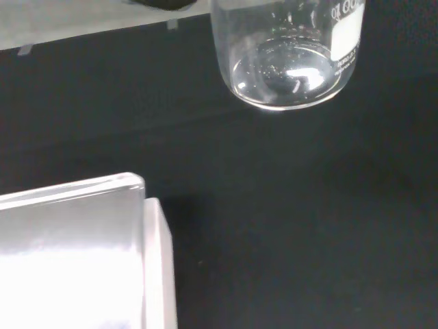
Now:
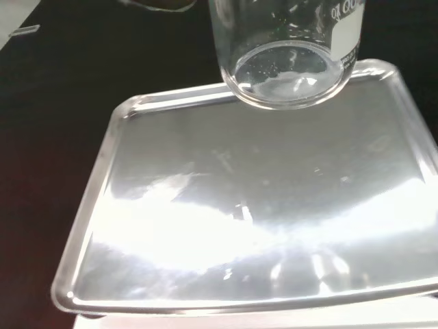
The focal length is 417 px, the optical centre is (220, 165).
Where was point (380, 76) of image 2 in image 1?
[132, 188]
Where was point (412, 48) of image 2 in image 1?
[186, 150]
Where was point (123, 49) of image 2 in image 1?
out of view
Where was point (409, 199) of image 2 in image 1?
[117, 308]
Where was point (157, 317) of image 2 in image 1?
out of view
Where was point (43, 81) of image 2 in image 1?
out of view
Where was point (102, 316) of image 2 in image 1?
out of view
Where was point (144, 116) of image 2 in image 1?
out of view
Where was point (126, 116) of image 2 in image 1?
out of view
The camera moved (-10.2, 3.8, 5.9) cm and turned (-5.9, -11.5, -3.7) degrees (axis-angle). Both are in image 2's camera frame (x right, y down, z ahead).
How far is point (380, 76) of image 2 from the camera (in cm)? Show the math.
Same point in image 1: (132, 188)
Lens distortion: small
Without the rotation = (132, 188) rotated by (5.9, 11.5, 3.7) degrees = (217, 142)
Disparity in x = 217 - 380 = -163 px
Pixels from centre = 217 - 220 = -3 px
Depth = (focal length * move right - pixels from centre * move ahead) / disparity = (417 * (-10.2) - (-3) * 5.9) / (-163) = (-4253.4 - (-17.7)) / (-163) = -4235.7 / (-163) = 26.0 cm
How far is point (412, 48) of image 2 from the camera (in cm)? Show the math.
Same point in image 1: (186, 150)
Lens distortion: small
Without the rotation = (186, 150) rotated by (5.9, 11.5, 3.7) degrees = (273, 107)
Disparity in x = 273 - 412 = -139 px
Pixels from centre = 273 - 220 = 53 px
Depth = (focal length * move right - pixels from centre * move ahead) / disparity = (417 * (-10.2) - 53 * 5.9) / (-139) = (-4253.4 - 312.7) / (-139) = -4566.1 / (-139) = 32.8 cm
